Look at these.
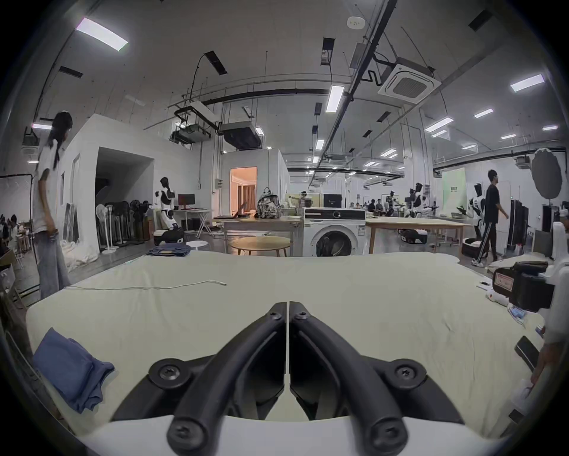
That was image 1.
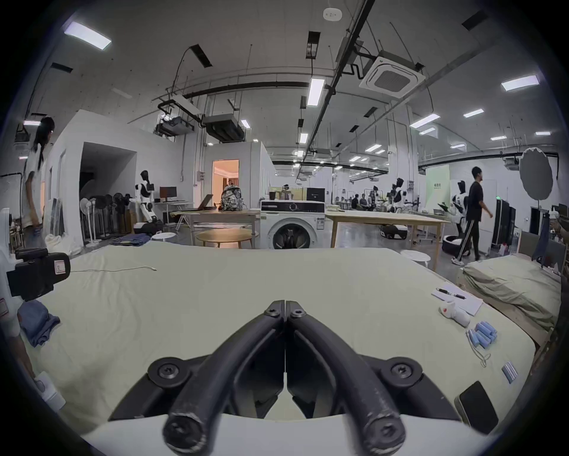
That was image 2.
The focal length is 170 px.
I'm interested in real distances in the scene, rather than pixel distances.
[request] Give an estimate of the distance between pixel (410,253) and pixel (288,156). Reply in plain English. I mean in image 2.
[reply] Approximately 7.89 m.
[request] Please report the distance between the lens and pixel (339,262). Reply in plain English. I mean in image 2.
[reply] Roughly 0.82 m from the viewpoint.
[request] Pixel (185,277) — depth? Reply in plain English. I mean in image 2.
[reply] 0.58 m, roughly.
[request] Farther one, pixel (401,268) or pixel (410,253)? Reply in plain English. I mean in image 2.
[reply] Probably pixel (410,253).
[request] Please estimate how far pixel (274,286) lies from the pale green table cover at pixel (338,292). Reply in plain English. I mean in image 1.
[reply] approx 0.25 m
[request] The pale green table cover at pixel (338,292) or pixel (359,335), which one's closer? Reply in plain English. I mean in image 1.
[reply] It's pixel (359,335).
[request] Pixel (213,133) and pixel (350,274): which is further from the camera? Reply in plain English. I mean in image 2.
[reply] The farther one is pixel (213,133).
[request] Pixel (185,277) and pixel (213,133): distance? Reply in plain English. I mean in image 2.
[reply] Close to 5.98 m.
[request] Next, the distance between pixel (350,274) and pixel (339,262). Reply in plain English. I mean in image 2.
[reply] About 0.14 m, straight-line.
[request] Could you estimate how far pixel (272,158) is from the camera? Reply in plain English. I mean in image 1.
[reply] Pixel (272,158) sits about 6.30 m away.
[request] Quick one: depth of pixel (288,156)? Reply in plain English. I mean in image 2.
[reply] The depth is 8.11 m.
